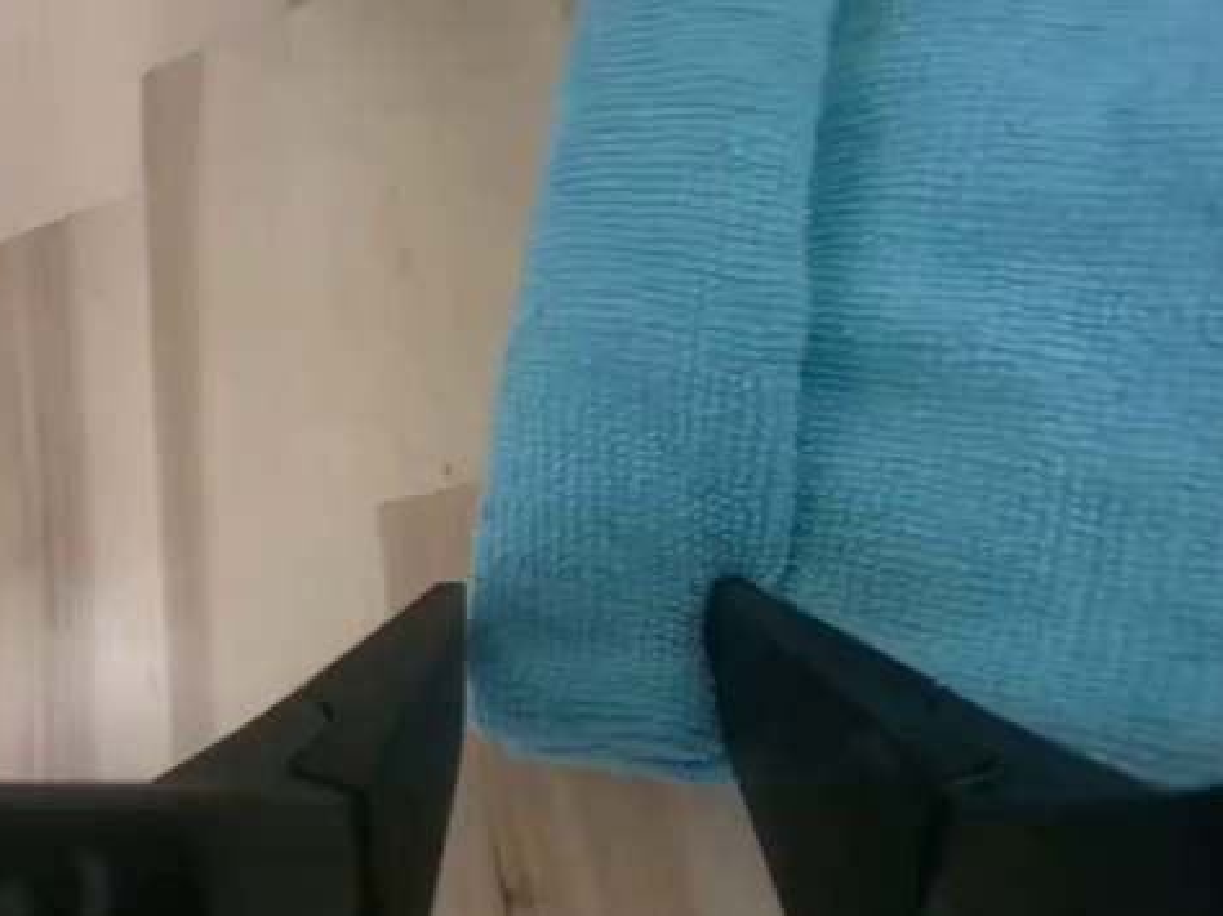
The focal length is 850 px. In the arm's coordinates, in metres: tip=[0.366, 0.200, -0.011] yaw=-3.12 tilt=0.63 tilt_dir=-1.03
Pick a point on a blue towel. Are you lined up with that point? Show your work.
Blue towel: at (917, 362)
Where the gripper would land if it went straight down: (587, 611)
Gap right in the image ≈ 0.042 m
Gap up in the image ≈ 0.031 m
Image right, in the arm's axes = (cos(yaw), sin(yaw)) = (cos(-3.12), sin(-3.12)) = (-1.000, -0.022)
Image up, in the arm's axes = (-sin(yaw), cos(yaw)) = (0.022, -1.000)
Move = gap right * image right + gap up * image up = 0.042 * (-1.000, -0.022) + 0.031 * (0.022, -1.000) = (-0.041, -0.032) m
Goal = tip + move = (0.366, 0.200) + (-0.041, -0.032) = (0.325, 0.168) m
Distance to move = sqrt((-0.041)^2 + (-0.032)^2) = 0.052 m
Lined up (within 0.02 m)? 0.052 >= 0.02, so no
